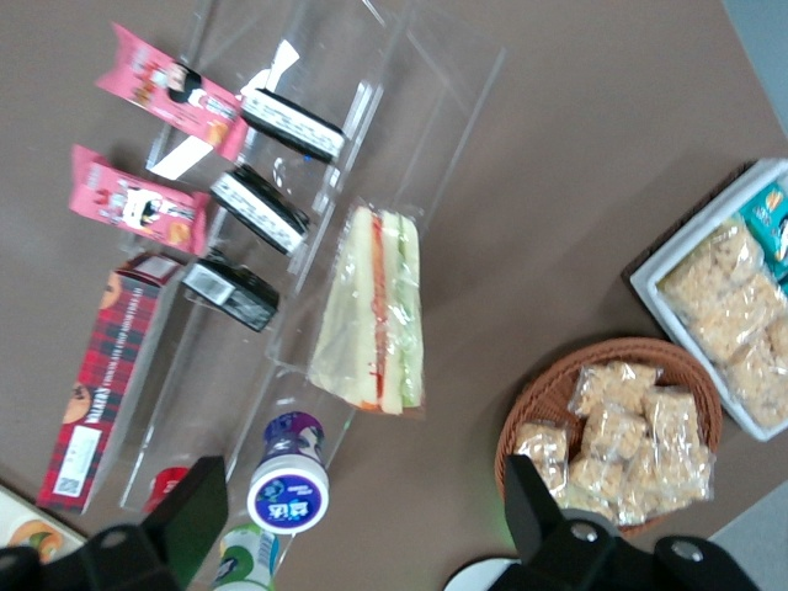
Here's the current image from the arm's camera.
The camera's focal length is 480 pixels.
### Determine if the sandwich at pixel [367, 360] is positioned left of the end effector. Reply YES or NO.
YES.

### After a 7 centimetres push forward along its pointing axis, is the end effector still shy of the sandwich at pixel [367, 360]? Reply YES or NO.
YES.

